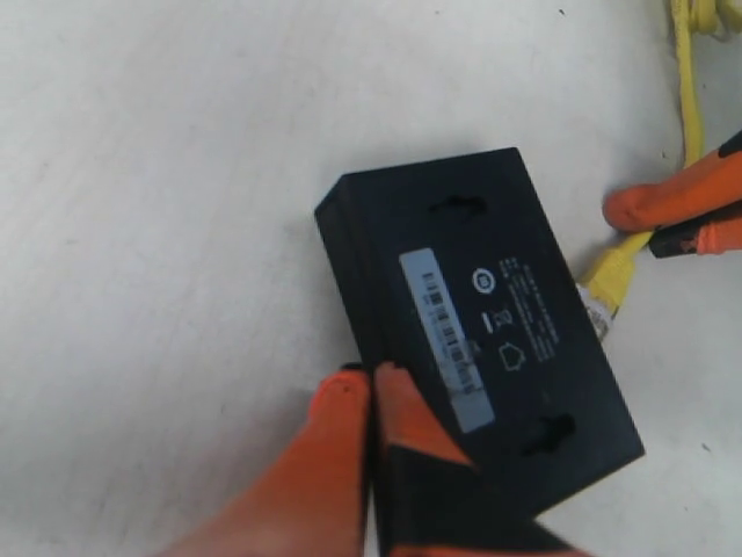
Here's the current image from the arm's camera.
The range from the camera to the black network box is 12.0 centimeters.
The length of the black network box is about 7.5 centimeters.
